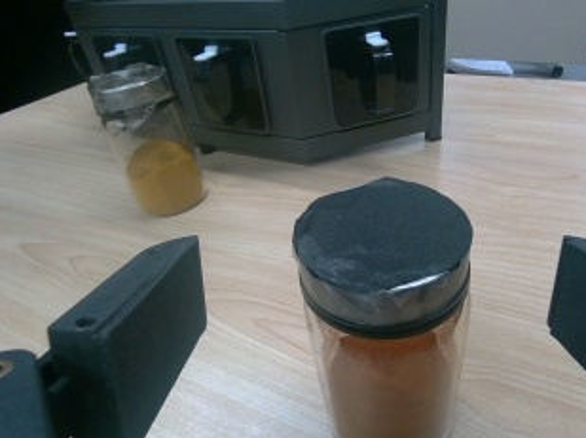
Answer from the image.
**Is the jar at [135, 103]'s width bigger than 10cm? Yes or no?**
No

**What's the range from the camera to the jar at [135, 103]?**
27.7cm

